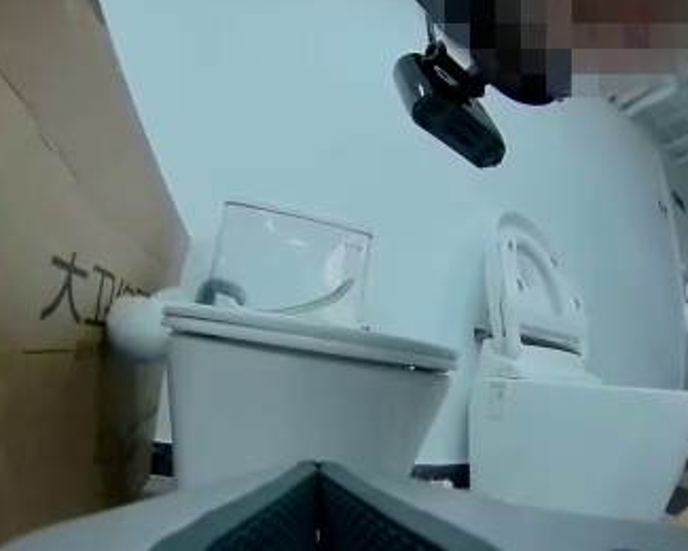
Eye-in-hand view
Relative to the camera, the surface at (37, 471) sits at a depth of 19.6 centimeters.
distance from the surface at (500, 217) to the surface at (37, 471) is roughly 133.0 centimeters
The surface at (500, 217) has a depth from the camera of 111.8 centimeters.
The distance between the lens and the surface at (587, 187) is 153.2 centimeters.
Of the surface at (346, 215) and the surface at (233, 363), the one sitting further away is the surface at (346, 215).
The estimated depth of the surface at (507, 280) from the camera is 92.8 centimeters.
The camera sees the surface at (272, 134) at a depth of 98.1 centimeters.
